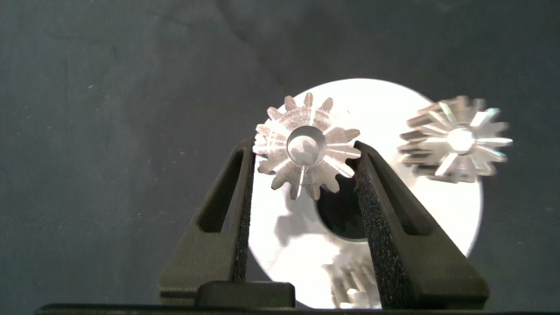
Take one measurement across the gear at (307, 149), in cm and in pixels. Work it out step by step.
True size ≈ 4.0 cm
Edge pixels: (272, 107), (339, 188)
Size in the image = √((339 - 272)² + (188 - 107)²) = 105 px
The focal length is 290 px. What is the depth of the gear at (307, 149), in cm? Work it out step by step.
Distance = focal length · true size / size in the image = 290 · 4.0 / 105 = 11.0 cm
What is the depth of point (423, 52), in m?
0.173
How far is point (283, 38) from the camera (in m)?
0.175
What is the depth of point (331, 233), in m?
0.167
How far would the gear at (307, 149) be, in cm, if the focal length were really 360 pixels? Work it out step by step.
Distance = focal length · true size / size in the image = 360 · 4.0 / 105 = 13.7 cm
